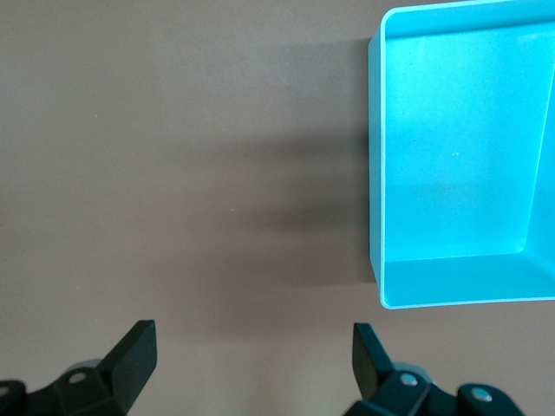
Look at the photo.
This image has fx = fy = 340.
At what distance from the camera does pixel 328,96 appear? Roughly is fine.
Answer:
16 in
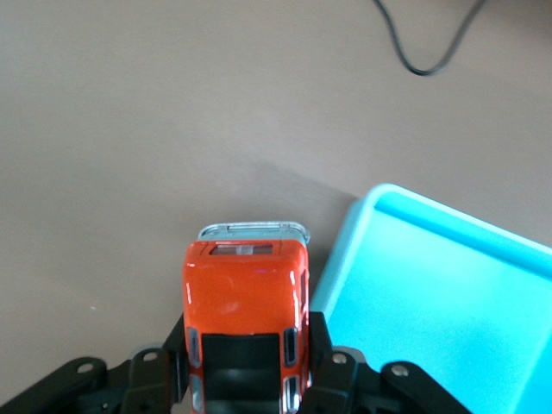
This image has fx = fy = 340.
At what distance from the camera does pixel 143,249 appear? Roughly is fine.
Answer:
12 in
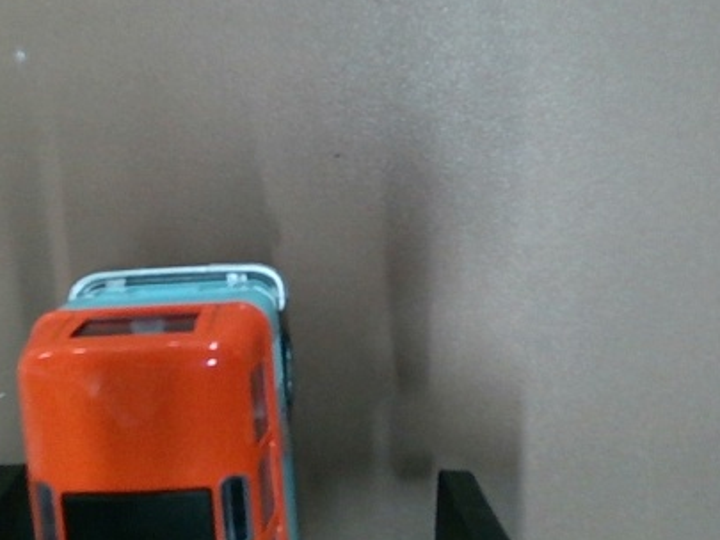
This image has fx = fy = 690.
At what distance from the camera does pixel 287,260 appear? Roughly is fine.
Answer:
6 in
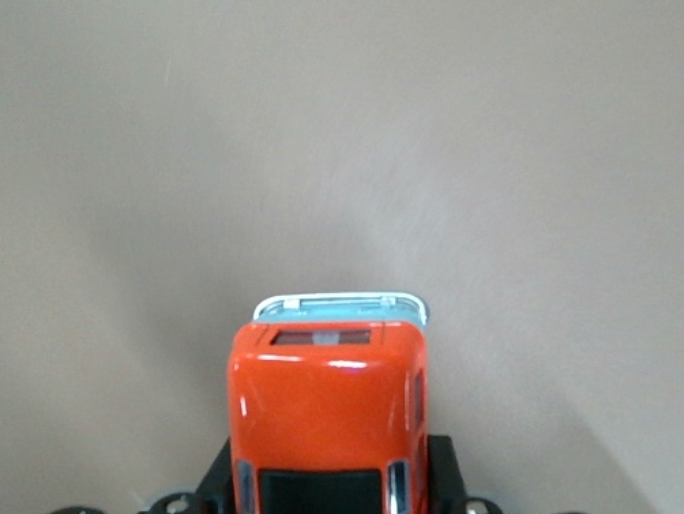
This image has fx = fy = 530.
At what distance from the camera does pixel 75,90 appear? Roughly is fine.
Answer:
11 in
